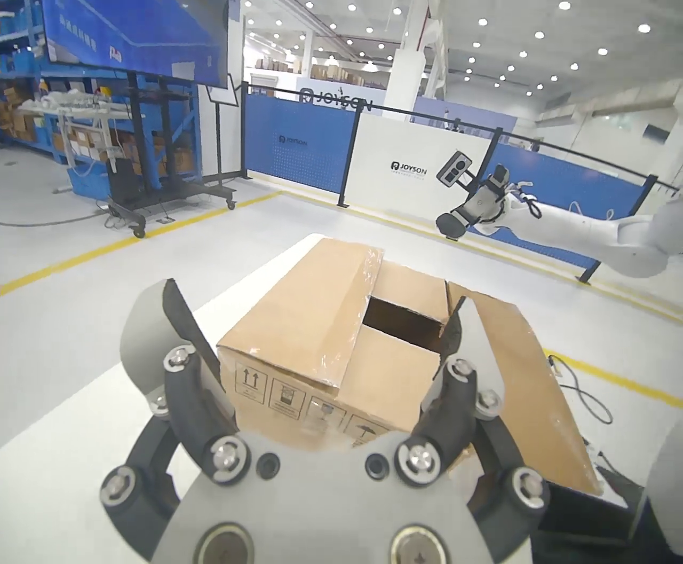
Input: Which is at a greater distance from the camera, pixel (97, 429) or pixel (370, 242)?
Output: Pixel (370, 242).
Input: Estimate how far from the lens pixel (309, 208) is. (in m)
Output: 3.07 m.
Input: what is distance between pixel (309, 208) and pixel (435, 104)
(in m)
Output: 3.04 m.
Input: Which is closest to the camera between pixel (409, 349) and pixel (374, 173)?
Output: Pixel (409, 349).
